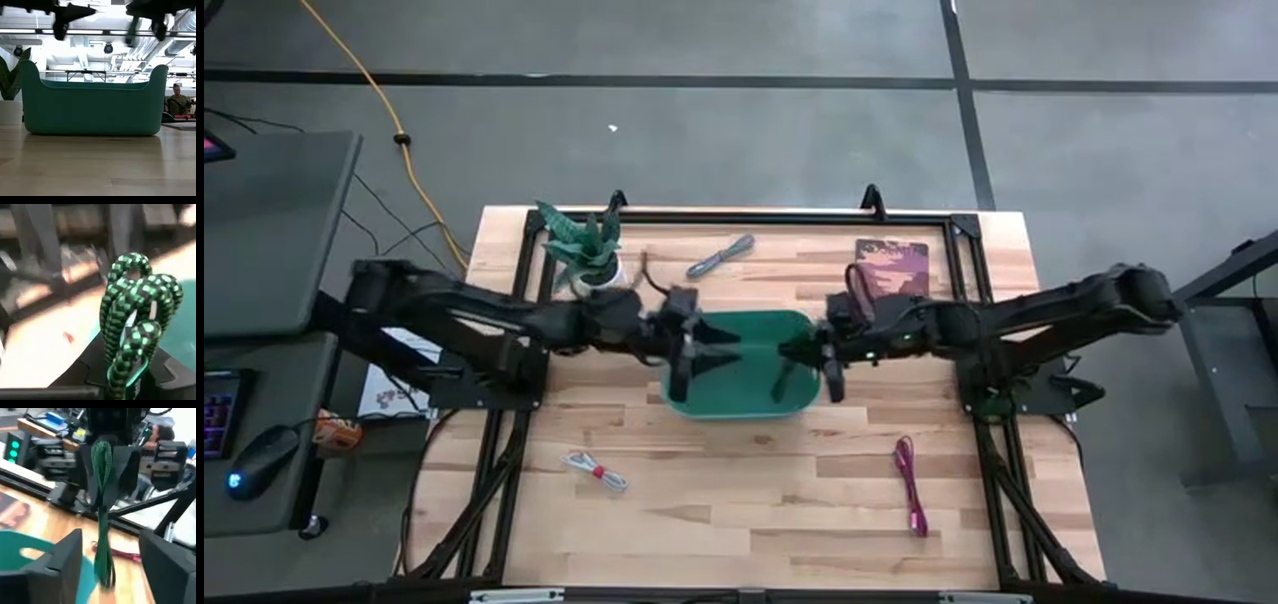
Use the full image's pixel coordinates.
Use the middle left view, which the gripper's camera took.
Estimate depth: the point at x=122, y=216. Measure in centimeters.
14.0 cm.
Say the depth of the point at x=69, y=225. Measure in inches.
7.0 in.
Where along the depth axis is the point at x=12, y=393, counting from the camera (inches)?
1.3 in.
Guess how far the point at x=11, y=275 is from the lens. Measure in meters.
0.594 m.
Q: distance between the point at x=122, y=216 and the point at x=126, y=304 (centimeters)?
9.4 cm.
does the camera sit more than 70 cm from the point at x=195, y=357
No.
